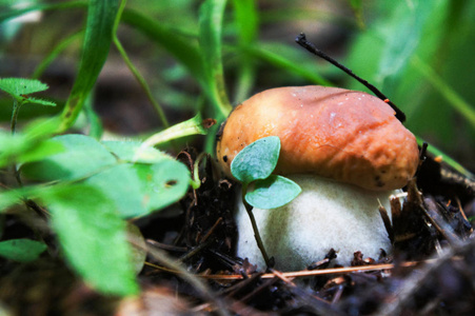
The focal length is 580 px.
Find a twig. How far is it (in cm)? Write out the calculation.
Position in the image: (350, 73)
Edges: (297, 36), (404, 115)
Span in pixels = √((404 - 297)² + (115 - 36)²) = 133 px
Physical span ≈ 3.8 cm
Distance from the camera = focal length · physical span / span in pixels = 580 · 3.8 / 133 = 16.6 cm
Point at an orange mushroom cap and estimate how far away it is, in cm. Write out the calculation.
Position in the image: (325, 136)
Edges: (229, 117), (416, 153)
Span in pixels = √((416 - 229)² + (153 - 117)²) = 190 px
Physical span ≈ 5.4 cm
Distance from the camera = focal length · physical span / span in pixels = 580 · 5.4 / 190 = 16.5 cm
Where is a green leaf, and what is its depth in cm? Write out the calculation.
Position in the image: (93, 238)
Edges: (62, 188), (126, 294)
Span in pixels = √((126 - 62)² + (294 - 188)²) = 124 px
Physical span ≈ 2.6 cm
Distance from the camera = focal length · physical span / span in pixels = 580 · 2.6 / 124 = 12.2 cm
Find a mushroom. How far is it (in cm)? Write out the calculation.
Position in the image: (325, 171)
Edges: (317, 259), (325, 89)
Span in pixels = √((325 - 317)² + (259 - 89)²) = 170 px
Physical span ≈ 4.9 cm
Distance from the camera = focal length · physical span / span in pixels = 580 · 4.9 / 170 = 16.7 cm
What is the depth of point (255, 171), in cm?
15.3
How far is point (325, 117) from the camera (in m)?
0.164
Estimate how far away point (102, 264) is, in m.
0.119
